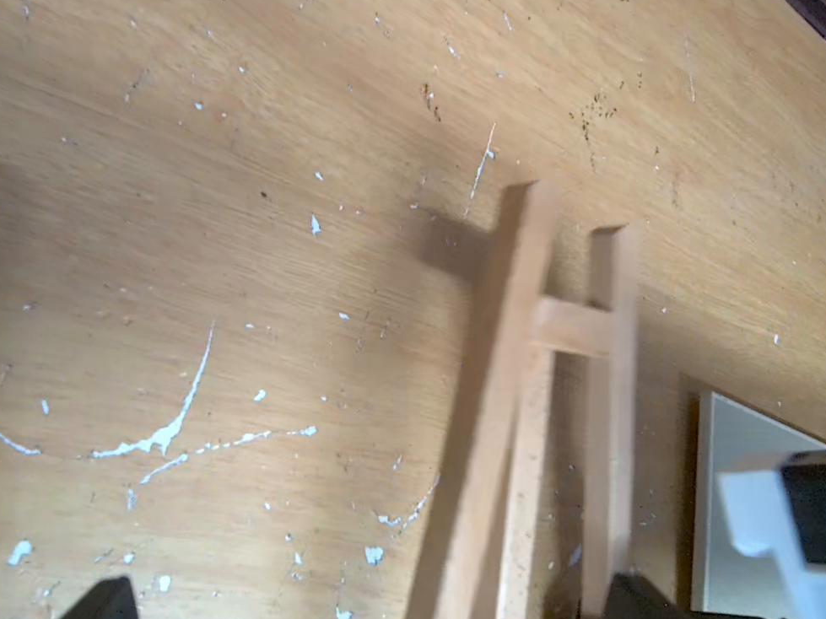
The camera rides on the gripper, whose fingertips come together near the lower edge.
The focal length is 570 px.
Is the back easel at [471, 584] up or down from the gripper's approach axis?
down
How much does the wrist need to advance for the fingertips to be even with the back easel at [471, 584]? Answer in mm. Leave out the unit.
82
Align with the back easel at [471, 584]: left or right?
right
